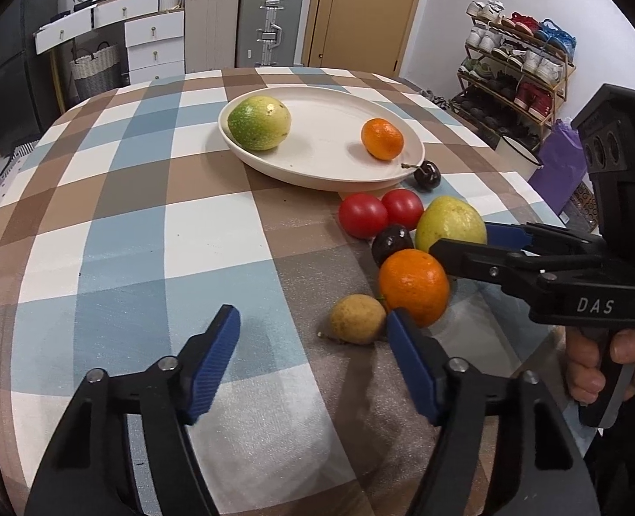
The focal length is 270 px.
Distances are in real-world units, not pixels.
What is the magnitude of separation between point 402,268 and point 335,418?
0.081 meters

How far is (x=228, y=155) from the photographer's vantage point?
0.229 metres

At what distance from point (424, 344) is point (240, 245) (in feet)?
0.418

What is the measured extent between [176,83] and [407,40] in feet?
9.160

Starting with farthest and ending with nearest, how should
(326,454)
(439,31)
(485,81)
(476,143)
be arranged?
(439,31), (485,81), (476,143), (326,454)

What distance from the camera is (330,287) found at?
16.2 centimetres

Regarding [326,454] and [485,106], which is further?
[485,106]

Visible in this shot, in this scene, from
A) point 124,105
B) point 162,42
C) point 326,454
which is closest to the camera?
point 326,454

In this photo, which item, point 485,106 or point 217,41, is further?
point 485,106

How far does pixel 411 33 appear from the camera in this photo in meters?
1.919

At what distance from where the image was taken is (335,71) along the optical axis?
47.8 centimetres

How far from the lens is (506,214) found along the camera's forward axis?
0.250 m

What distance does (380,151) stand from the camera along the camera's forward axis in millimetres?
240

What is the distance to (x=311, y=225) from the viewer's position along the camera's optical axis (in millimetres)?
190

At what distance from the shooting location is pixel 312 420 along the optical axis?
11.3 centimetres

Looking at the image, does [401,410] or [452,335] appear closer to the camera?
[401,410]

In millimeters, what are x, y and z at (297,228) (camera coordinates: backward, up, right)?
(-187, 21, -14)

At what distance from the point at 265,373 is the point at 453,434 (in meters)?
0.097

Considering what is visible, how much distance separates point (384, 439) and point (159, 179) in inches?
9.74

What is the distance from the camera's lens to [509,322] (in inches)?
6.03

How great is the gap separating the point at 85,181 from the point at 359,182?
0.258 meters

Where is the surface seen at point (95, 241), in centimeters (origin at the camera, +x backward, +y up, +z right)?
(-14.9, 0.9, -16.5)

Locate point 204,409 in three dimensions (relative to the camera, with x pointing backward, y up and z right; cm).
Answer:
(-7.2, -4.9, -3.6)
